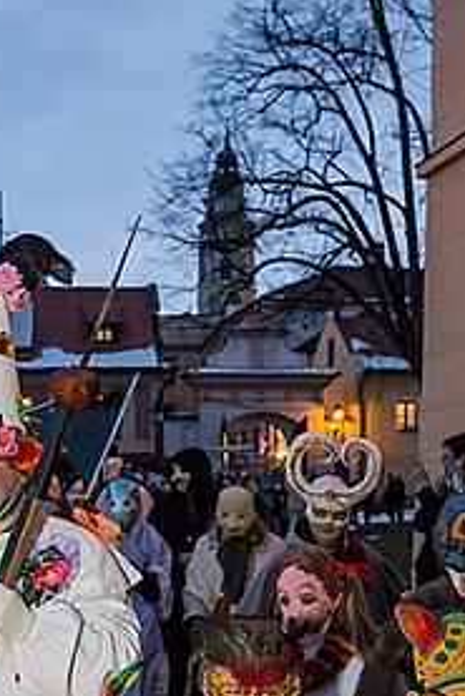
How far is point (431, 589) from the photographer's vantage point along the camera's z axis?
4.60 m

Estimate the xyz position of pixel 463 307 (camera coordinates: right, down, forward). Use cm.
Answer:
(220, -38, 1314)

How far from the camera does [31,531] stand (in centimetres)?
379

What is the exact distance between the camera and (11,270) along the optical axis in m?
4.30

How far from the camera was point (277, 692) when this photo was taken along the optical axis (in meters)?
3.19

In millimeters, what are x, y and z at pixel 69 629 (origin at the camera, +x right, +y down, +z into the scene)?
(-446, 769, 3690)

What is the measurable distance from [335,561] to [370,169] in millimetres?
16163

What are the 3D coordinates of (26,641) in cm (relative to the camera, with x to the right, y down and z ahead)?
(-56, 80, 368)

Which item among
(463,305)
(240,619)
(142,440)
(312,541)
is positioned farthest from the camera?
(142,440)

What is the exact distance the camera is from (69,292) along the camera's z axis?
44.7 meters

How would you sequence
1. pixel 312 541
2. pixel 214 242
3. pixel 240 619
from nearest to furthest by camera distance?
pixel 240 619, pixel 312 541, pixel 214 242

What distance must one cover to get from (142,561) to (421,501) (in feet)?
10.8

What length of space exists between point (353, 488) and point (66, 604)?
6.38ft

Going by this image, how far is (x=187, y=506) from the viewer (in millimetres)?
10925

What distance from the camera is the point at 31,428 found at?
4242 millimetres

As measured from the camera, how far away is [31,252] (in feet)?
14.8

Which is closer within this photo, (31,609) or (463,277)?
(31,609)

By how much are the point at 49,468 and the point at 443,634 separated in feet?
4.48

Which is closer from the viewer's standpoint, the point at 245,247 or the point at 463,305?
the point at 463,305

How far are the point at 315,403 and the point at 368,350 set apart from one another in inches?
186

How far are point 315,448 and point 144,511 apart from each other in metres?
3.01

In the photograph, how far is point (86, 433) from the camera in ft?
15.7

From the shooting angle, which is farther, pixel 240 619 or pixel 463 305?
pixel 463 305
